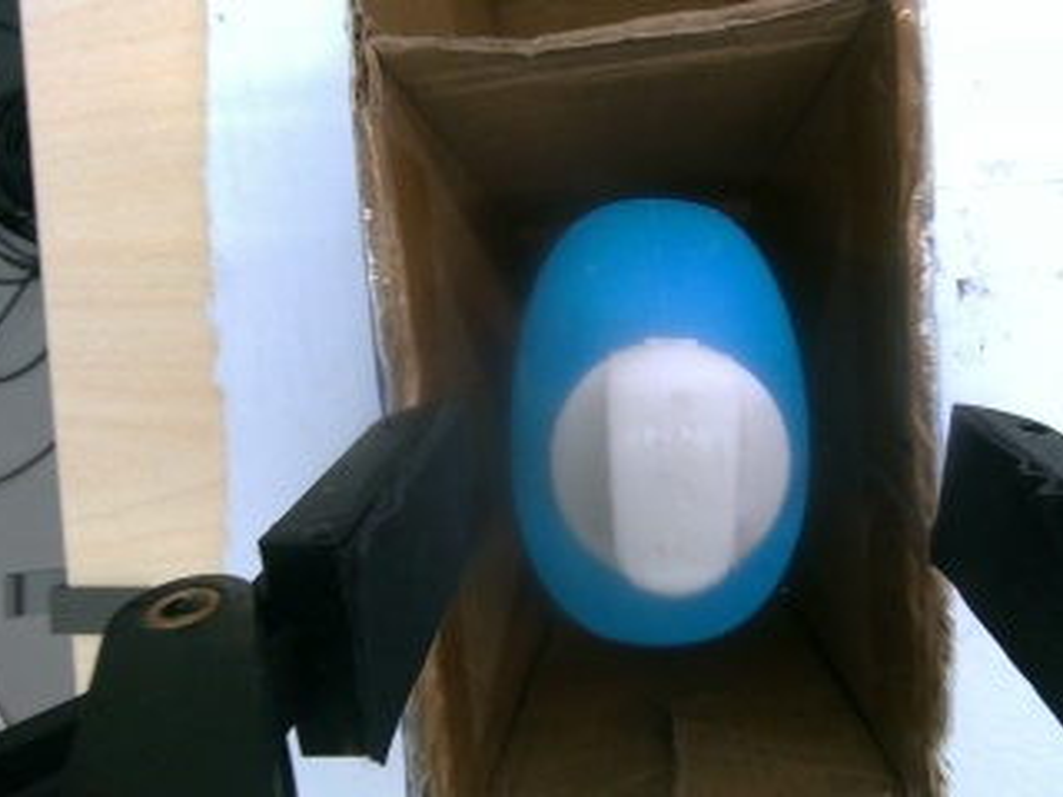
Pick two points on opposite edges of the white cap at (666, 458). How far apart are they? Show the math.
Real size ≈ 3.1 cm
Edges: (585, 377), (752, 544)
Size in the image = √((752 − 585)² + (544 − 377)²) = 236 px
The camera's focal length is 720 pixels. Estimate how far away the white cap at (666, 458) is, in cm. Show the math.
Depth = focal length × real size / size in the image = 720 × 3.1 / 236 = 9.5 cm
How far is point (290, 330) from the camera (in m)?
0.300
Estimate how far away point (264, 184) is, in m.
0.300
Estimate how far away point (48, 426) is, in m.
0.950
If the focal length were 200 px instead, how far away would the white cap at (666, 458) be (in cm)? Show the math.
Depth = focal length × real size / size in the image = 200 × 3.1 / 236 = 2.6 cm
